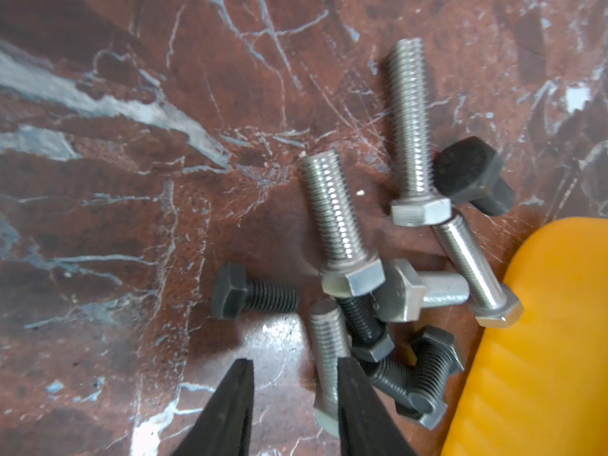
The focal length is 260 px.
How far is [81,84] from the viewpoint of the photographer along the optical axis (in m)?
0.072

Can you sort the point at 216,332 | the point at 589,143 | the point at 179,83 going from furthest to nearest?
the point at 589,143 > the point at 216,332 > the point at 179,83

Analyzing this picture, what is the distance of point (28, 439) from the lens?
0.281 ft

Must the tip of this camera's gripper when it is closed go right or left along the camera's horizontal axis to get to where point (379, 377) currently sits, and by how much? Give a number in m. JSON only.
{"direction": "right", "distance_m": 0.038}

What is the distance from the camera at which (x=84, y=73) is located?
7.2 cm

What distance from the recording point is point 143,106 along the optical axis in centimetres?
7.9

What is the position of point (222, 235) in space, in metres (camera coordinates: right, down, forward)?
(-0.031, 0.003, 0.095)

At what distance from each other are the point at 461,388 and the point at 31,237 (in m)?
0.224

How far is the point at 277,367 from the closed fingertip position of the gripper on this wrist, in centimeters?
2.3

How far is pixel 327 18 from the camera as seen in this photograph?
0.093m

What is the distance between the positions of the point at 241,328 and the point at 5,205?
84 mm

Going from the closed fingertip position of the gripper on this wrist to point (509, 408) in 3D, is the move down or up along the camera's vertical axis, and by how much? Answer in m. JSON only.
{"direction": "down", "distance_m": 0.036}

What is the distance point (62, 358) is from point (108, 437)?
3.6 centimetres

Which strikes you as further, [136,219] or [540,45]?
[540,45]

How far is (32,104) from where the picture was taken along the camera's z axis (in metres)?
0.069

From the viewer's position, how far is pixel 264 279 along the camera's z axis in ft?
0.314

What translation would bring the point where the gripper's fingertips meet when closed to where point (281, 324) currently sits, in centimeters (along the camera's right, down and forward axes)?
(-0.6, -1.1, 1.6)

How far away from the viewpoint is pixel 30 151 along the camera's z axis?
0.071m

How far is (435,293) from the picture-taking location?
11.6 cm

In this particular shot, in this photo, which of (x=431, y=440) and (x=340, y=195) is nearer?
(x=340, y=195)

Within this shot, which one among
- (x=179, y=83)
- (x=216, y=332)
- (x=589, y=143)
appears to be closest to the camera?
(x=179, y=83)

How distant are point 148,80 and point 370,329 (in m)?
0.118

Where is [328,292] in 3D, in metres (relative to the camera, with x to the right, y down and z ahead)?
(0.009, 0.023, 0.099)

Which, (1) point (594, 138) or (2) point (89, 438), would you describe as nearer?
(2) point (89, 438)

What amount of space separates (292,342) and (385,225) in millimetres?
66

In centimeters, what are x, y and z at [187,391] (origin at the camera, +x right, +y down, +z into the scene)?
(-4.7, 6.2, 10.3)

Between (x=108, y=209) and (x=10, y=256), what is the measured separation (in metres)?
0.030
